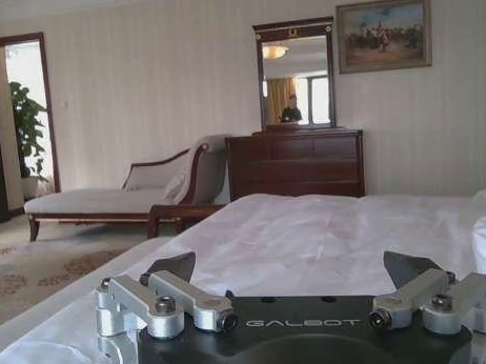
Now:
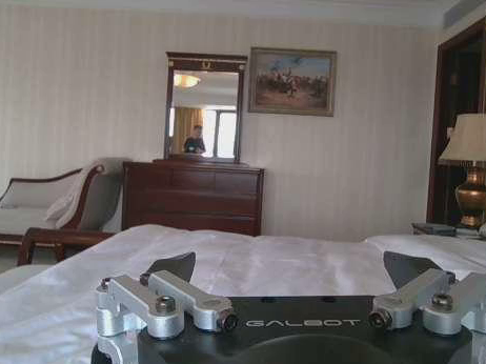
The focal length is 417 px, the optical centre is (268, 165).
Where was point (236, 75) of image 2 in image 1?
[323, 38]
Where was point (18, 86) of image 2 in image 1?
[126, 80]
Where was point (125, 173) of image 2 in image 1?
[228, 148]
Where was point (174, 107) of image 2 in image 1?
[266, 80]
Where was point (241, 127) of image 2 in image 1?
[334, 91]
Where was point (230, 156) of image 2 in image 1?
[326, 121]
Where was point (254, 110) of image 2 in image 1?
[345, 72]
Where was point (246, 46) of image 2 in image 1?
[331, 6]
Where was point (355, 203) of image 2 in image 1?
[464, 156]
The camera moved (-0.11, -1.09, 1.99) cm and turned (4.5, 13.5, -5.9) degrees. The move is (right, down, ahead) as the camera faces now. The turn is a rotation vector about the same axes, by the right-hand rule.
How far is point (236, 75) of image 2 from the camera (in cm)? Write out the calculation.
Match in image 1: (323, 38)
Lens distortion: small
Without the rotation = (323, 38) rotated by (-4.5, -13.5, 5.9) degrees = (235, 75)
Shift in x = 235 - 236 = -1 px, too small to triangulate
Estimated depth: about 382.1 cm
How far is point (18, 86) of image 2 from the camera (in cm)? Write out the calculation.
Match in image 1: (126, 80)
Lens distortion: small
Without the rotation = (126, 80) rotated by (-4.5, -13.5, 5.9) degrees = (17, 85)
Shift in x = 17 - 18 = -1 px, too small to triangulate
Estimated depth: about 382.3 cm
